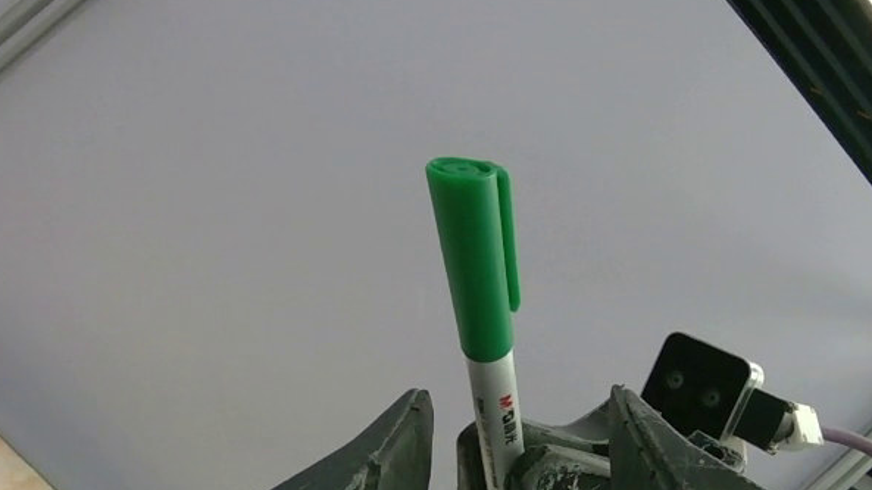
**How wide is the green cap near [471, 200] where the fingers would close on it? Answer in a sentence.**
The width across the green cap near [471, 200] works out to 0.5 inches.

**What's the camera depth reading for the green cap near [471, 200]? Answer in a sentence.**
Looking through the camera, the green cap near [471, 200] is about 4.1 inches away.

